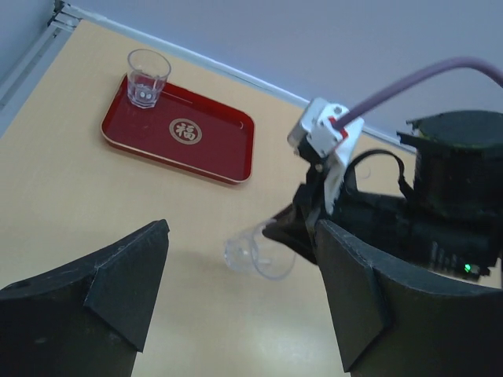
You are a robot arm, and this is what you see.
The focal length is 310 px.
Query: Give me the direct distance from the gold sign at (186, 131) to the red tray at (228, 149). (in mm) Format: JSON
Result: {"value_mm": 77}
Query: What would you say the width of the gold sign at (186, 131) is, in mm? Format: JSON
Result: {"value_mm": 54}
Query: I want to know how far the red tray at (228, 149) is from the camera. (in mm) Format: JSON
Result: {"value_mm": 540}
